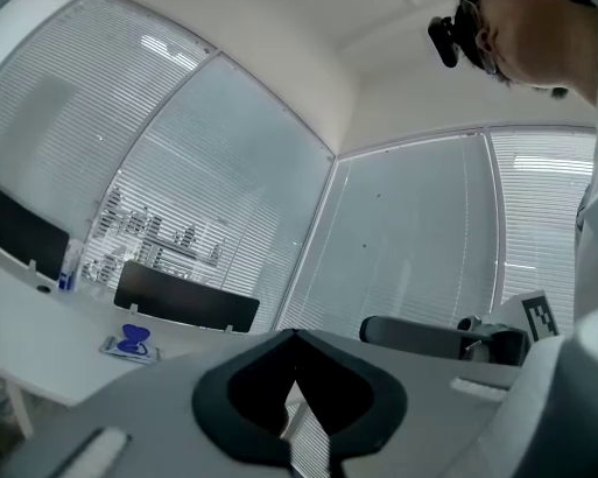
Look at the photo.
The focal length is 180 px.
How far back from the lens is the spot at pixel column 357, row 194? Use a full sentence.
Answer: Looking through the camera, the spot at pixel column 357, row 194 is about 1216 mm away.
Estimate the camera's range to the spot at pixel column 311, row 299. Use a full sentence.
Answer: The spot at pixel column 311, row 299 has a depth from the camera of 1124 mm.
please estimate depth for the spot at pixel column 194, row 318
Use a full sentence.
Answer: The depth at the spot at pixel column 194, row 318 is 816 mm.
Which lies at the greater depth: the spot at pixel column 434, row 338 or the spot at pixel column 385, row 201? Use a full sentence.
Answer: Comparing the spot at pixel column 434, row 338 with the spot at pixel column 385, row 201, the object at greater depth is the spot at pixel column 385, row 201.
Which is the more distant of the spot at pixel column 181, row 317 and the spot at pixel column 365, row 163? Use a full sentence.
Answer: Of the spot at pixel column 181, row 317 and the spot at pixel column 365, row 163, the camera is farther from the spot at pixel column 365, row 163.
Judging from the image, how far is the spot at pixel column 181, row 317 from the spot at pixel column 434, row 338? Use a full sentence.
Answer: In the real scene, the spot at pixel column 181, row 317 and the spot at pixel column 434, row 338 are separated by 1041 mm, point to point.
